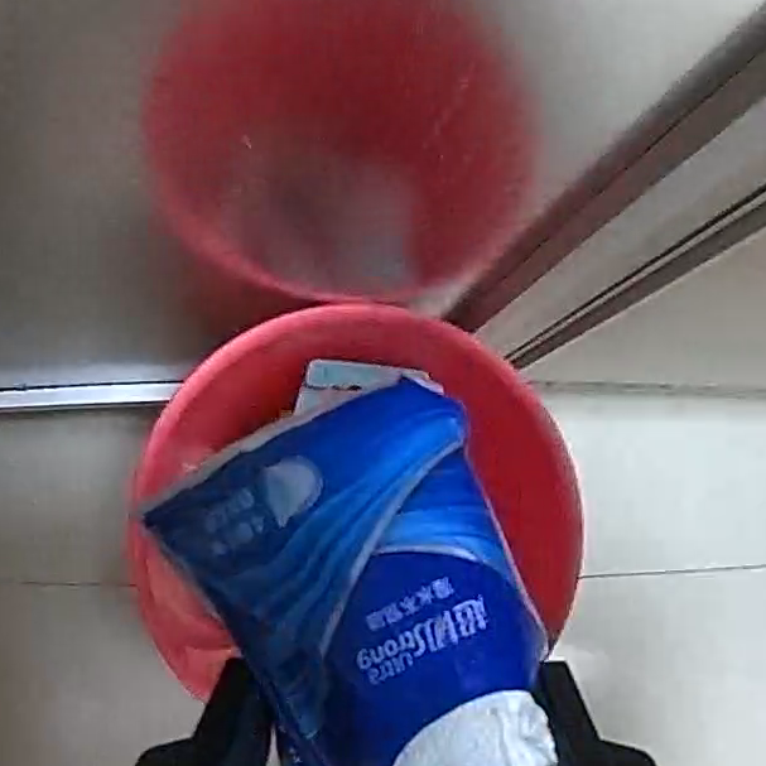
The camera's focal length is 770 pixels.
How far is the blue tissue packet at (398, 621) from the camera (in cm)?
10.9
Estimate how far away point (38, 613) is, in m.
0.51
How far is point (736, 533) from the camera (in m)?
0.67
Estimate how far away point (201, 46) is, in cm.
16.1
